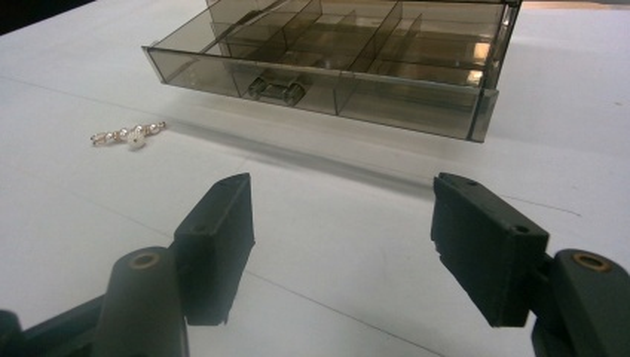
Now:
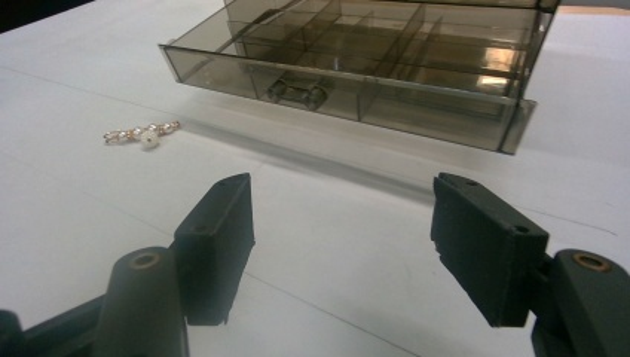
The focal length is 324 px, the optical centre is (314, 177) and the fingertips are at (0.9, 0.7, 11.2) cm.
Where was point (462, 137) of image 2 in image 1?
[435, 128]
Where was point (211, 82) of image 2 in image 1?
[196, 83]
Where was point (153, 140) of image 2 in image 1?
[139, 140]
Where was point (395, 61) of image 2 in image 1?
[373, 57]
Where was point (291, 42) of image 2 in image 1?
[272, 41]
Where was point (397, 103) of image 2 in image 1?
[374, 97]
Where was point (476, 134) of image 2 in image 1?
[446, 124]
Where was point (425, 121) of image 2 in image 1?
[401, 113]
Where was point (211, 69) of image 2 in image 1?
[196, 69]
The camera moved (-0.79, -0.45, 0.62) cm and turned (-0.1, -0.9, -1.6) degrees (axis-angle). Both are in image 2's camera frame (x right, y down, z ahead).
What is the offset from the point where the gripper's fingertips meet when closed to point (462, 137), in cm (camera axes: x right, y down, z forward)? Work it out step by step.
Same point in image 1: (435, 128)
Lens distortion: small
With the camera's turn undone = (435, 128) rotated by (0.1, 0.9, 1.6) degrees = (442, 131)
Parallax in x = 442 - 462 = -20 px
Pixels from centre = 442 - 314 = 128 px
Depth = (focal length * move right - pixels from centre * move ahead) / parallax = (324 * (-0.79) - 128 * 0.62) / (-20) = (-255.96 - 79.36) / (-20) = -335.32 / (-20) = 16.8 cm
Right of the camera = (x - centre x) * depth / focal length = (462 - 314) * 16.8 / 324 = 7.7 cm
Down from the camera = (y - centre y) * depth / focal length = (137 - 177) * 16.8 / 324 = -2.1 cm
Offset = (right, down, depth) - fingertips = (7.7, -2.1, 16.8) - (0.9, 0.7, 11.2) = (6.8, -2.8, 5.6) cm
Would the fingertips close on that exact spot? no
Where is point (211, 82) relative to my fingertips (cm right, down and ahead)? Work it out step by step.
Same point in image 1: (196, 83)
Lens distortion: small
With the camera's turn undone = (196, 83) rotated by (0.1, 0.9, 1.6) degrees = (204, 80)
Parallax in x = 204 - 211 = -7 px, too small to triangulate
Estimated depth ~ 22.5 cm
Right of the camera = (x - centre x) * depth / focal length = (211 - 314) * 22.5 / 324 = -7.2 cm
Down from the camera = (y - centre y) * depth / focal length = (82 - 177) * 22.5 / 324 = -6.6 cm
Offset = (right, down, depth) - fingertips = (-7.2, -6.6, 22.5) - (0.9, 0.7, 11.2) = (-8.1, -7.3, 11.3) cm
Would the fingertips close on that exact spot? no
